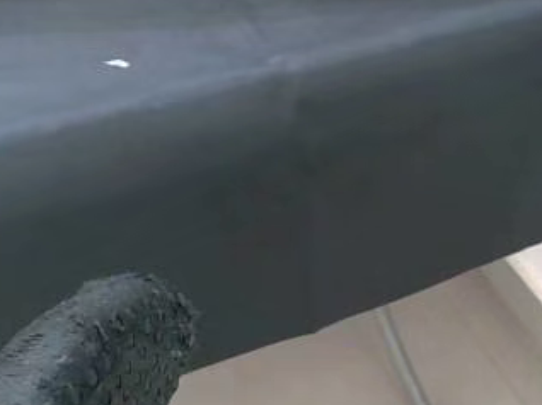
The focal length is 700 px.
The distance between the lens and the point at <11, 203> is 0.190 m.
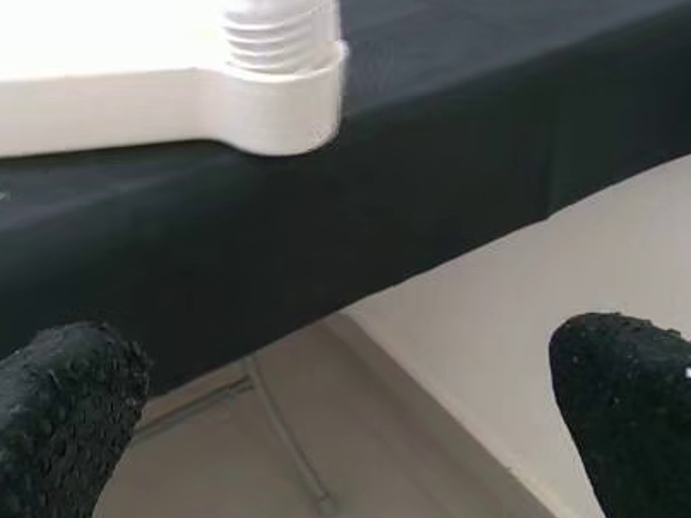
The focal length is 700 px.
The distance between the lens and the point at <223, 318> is 0.279 m.
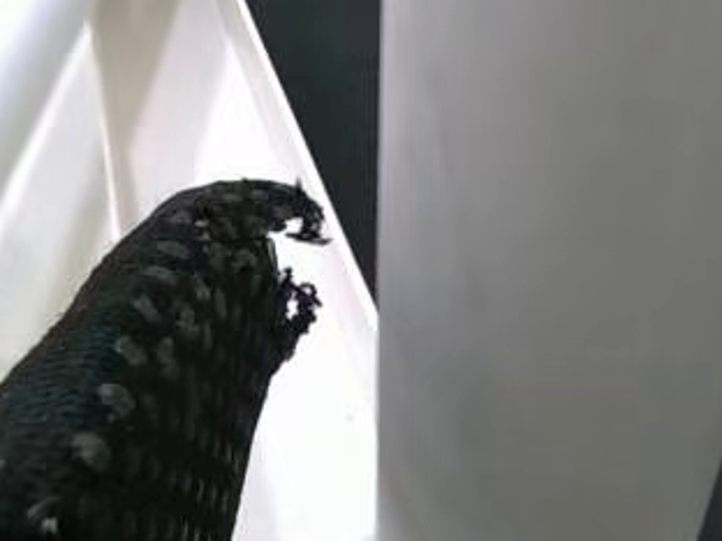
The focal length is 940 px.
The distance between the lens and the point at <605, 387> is 0.082 m.
